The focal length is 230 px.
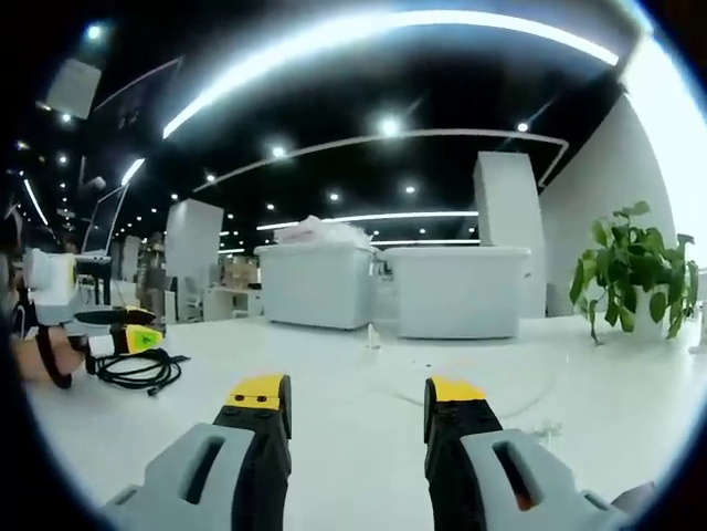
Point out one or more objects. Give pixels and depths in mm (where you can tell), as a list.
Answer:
- long white tabletop [363,398]: 261 mm
- potted plant [629,281]
- tabletop stand white storage bins [458,289]: 555 mm

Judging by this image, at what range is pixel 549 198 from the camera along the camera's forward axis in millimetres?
3077

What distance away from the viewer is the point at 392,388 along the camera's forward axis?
29.2 centimetres

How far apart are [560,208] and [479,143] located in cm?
176.3

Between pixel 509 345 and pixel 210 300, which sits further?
pixel 210 300

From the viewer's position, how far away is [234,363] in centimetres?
33.7

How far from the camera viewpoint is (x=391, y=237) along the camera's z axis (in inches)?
198.61

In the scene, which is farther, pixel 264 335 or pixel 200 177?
pixel 200 177

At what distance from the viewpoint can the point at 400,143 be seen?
299.3 centimetres

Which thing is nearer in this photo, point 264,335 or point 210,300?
point 264,335

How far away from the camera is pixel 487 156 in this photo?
8.257 ft

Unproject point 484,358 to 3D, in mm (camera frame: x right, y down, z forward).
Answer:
(238, 184, 391)

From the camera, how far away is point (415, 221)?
5.016m

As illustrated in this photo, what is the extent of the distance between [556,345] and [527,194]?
273.4 cm

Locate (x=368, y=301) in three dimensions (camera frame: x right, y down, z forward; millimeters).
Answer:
(17, 124, 810)

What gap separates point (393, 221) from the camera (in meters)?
5.090

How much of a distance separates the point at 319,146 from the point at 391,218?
2615mm

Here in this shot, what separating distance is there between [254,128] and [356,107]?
146.0cm
